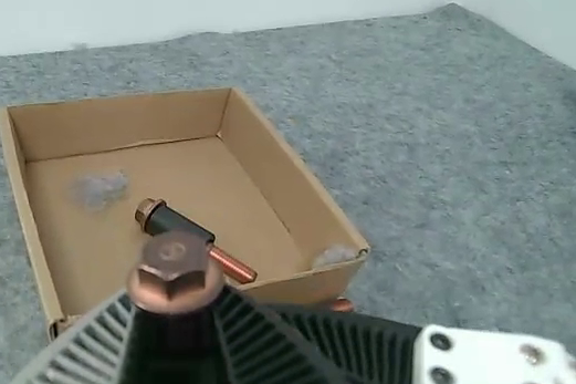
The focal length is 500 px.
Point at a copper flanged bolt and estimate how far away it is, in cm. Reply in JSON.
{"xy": [175, 279], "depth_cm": 9.8}
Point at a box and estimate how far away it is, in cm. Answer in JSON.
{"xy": [202, 151], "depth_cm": 33.6}
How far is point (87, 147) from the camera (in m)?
0.308
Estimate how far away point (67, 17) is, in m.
0.395
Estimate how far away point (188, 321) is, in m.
0.103
